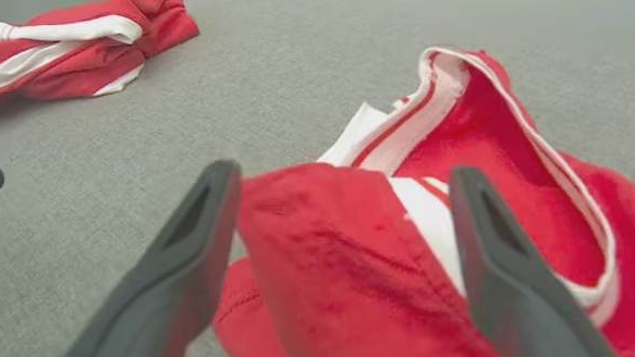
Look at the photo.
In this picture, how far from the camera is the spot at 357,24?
42.2 centimetres

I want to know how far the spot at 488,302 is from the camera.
8.1 centimetres

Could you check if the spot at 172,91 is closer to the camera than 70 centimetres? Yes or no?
yes

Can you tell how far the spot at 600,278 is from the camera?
15.9 centimetres

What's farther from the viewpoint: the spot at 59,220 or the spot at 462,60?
the spot at 59,220

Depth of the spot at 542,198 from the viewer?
18.6 centimetres

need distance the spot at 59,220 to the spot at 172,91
12.2 centimetres

